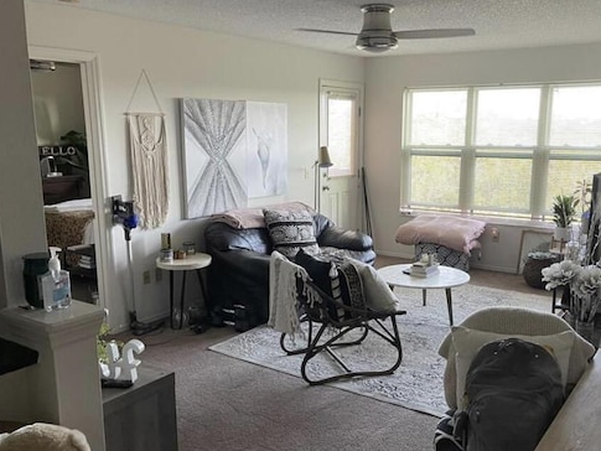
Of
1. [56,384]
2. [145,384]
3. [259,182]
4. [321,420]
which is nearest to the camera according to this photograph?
[56,384]

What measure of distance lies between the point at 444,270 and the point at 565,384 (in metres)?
2.49

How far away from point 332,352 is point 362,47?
2.10 m

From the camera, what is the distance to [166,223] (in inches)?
189

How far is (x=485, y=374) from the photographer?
1936 mm

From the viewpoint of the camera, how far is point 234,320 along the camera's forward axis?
462 centimetres

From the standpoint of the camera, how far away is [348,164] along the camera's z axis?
6.97 meters

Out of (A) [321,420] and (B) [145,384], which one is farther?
(A) [321,420]

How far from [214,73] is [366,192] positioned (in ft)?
9.16

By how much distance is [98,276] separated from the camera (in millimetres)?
4400

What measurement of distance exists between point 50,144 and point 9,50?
559 cm

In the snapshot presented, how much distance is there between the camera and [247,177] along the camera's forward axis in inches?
213

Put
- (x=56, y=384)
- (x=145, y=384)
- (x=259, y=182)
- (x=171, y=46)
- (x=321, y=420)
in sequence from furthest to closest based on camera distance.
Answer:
1. (x=259, y=182)
2. (x=171, y=46)
3. (x=321, y=420)
4. (x=145, y=384)
5. (x=56, y=384)

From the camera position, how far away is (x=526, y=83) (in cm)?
590

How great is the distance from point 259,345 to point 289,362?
0.40m

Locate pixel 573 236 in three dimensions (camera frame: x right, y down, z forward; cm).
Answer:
(211, 8, 431)

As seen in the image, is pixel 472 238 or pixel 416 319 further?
pixel 472 238

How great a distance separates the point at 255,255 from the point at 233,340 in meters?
0.69

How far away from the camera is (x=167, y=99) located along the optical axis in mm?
4680

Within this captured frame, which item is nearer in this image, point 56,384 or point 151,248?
point 56,384

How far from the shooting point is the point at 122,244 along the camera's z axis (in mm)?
4465

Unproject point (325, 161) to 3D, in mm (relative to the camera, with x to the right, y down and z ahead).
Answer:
(269, -684, 6126)

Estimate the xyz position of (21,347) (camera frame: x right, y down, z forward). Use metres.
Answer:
(-0.77, 0.34, 1.61)
